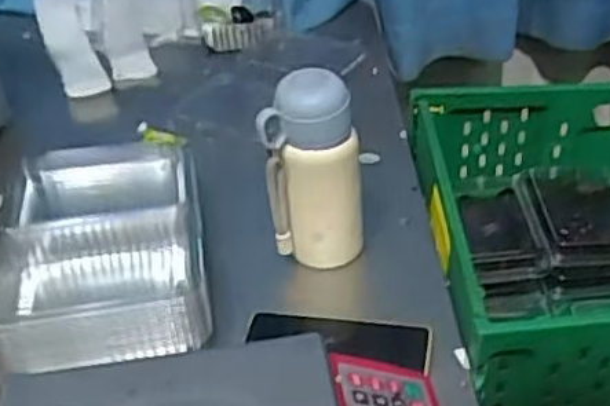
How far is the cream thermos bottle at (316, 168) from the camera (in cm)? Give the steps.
Edges: (296, 69), (330, 270)
Real size ≈ 18.9 cm
Size in the image = √((330 - 296)² + (270 - 69)²) = 204 px
Focal length ≈ 820 px
Depth = focal length · real size / size in the image = 820 · 18.9 / 204 = 76.0 cm
